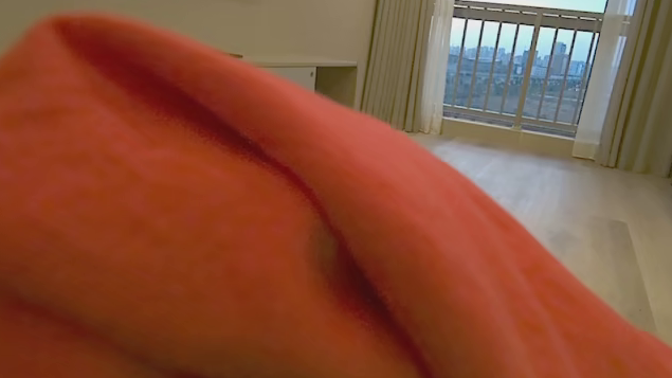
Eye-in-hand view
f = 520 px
Find the depth of the point at (523, 203). (Unit: cm) Write numbers in words.
=> two hundred thirty-two centimetres
Between the point at (633, 95) and the point at (504, 124), what's closest to the camera?
=> the point at (633, 95)
Using depth, how far is the point at (568, 24) from the point at (523, 203)? (Unit: cm) Write numbers in words.
=> one hundred ninety-one centimetres
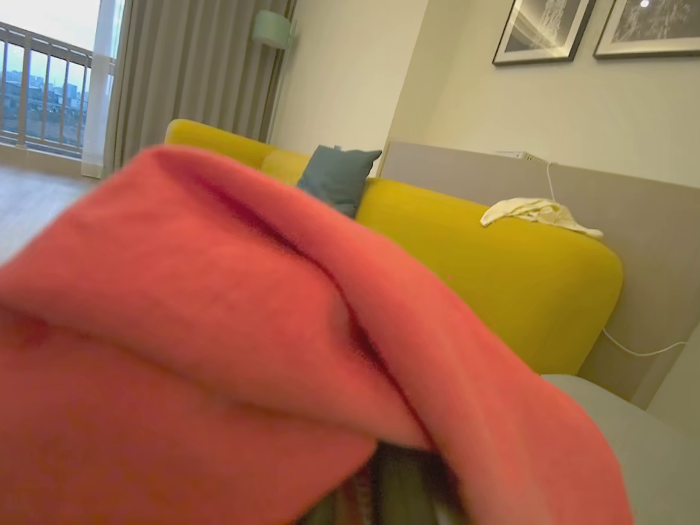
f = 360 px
Find the depth of the point at (152, 75). (Unit: cm) Write numbers in words.
=> three hundred three centimetres
Between the point at (522, 288) and the point at (249, 125), what's closest to the camera?
=> the point at (522, 288)
Using depth, how far is the point at (485, 231) from the point at (522, 288)? (Unit: cm) Write numbers in words.
=> twenty-one centimetres
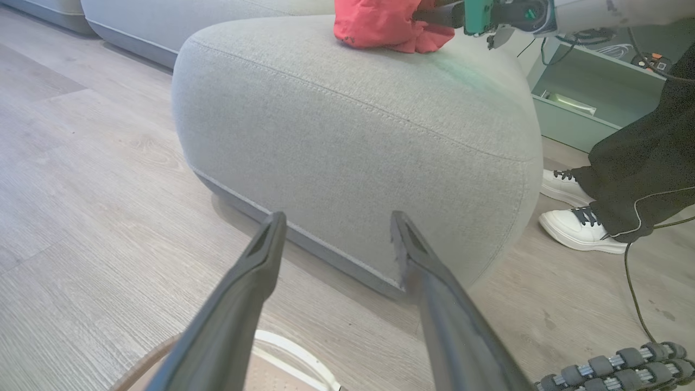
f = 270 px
Find the depth of the pale green shelf at (586, 103). (Unit: cm) Write numbers in words.
=> one hundred thirty-seven centimetres
Between the point at (140, 136) and the seat at (353, 136), what's closest to the camera?
=> the seat at (353, 136)
Using depth, how far is the pale green shelf at (586, 103) from the seat at (353, 136)? (Unit: cm) Write numbers in words.
=> one hundred seventy-one centimetres
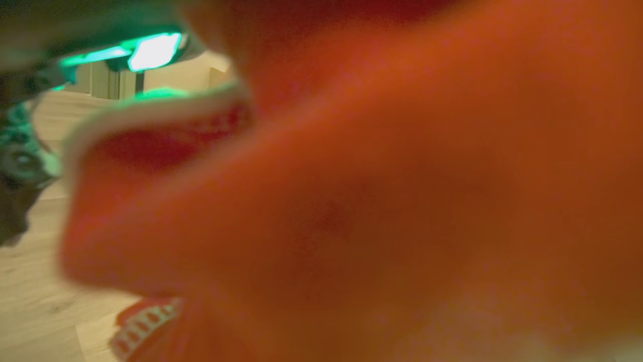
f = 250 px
Find the depth of the point at (81, 338). (Unit: cm) Write numbers in words.
=> forty-eight centimetres
